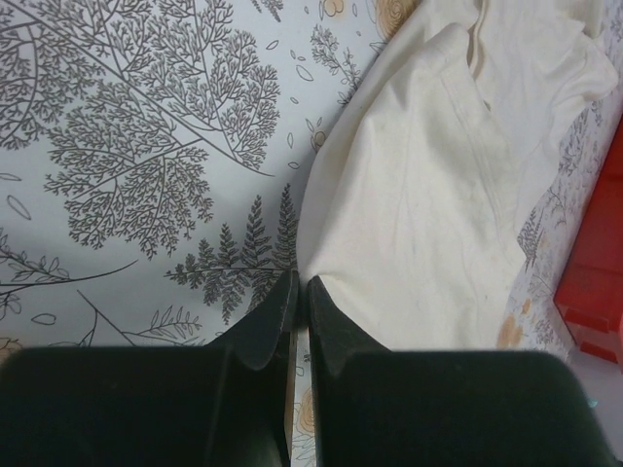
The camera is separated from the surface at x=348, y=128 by 19.0 cm.
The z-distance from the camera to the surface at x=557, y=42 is 34.4 cm.
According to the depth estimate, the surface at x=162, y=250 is 15.2 cm from the camera.
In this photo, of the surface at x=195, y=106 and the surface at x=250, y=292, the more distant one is the surface at x=250, y=292.
